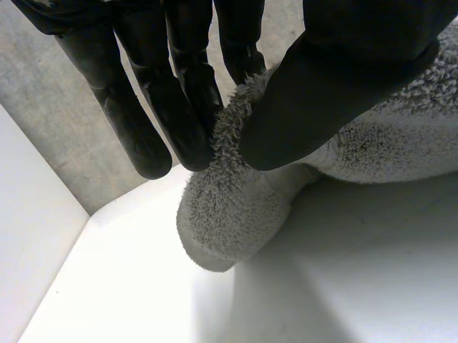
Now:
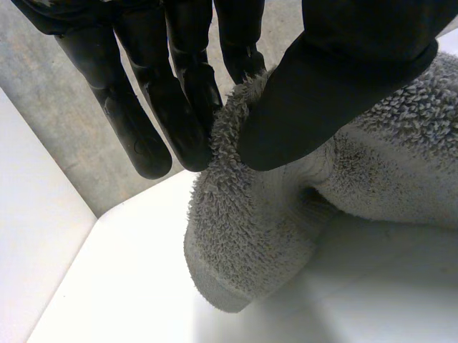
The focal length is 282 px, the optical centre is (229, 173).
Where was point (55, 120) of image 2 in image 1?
[44, 119]
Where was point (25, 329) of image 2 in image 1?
[19, 325]
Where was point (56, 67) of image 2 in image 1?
[43, 66]
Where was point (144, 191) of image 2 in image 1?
[137, 188]
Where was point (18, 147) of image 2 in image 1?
[8, 147]
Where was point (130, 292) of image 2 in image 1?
[121, 285]
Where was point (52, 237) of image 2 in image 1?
[44, 235]
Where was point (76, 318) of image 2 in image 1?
[69, 312]
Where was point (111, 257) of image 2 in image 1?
[103, 253]
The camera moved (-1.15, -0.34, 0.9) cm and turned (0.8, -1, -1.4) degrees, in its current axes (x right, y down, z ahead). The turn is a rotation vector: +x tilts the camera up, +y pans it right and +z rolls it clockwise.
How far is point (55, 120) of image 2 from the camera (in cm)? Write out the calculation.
In image 1: (44, 119)
Lens distortion: small
Corrected for the turn = (44, 119) rotated by (-0.8, 1, 1.4) degrees = (53, 119)
Parallax in x = 53 − 55 = -2 px, too small to triangulate
Estimated depth ≈ 62.4 cm
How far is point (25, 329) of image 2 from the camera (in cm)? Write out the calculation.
In image 1: (19, 325)
Lens distortion: small
Corrected for the turn = (19, 325) rotated by (-0.8, 1, 1.4) degrees = (21, 323)
Parallax in y = 323 − 329 = -6 px, too small to triangulate
Estimated depth ≈ 35.5 cm
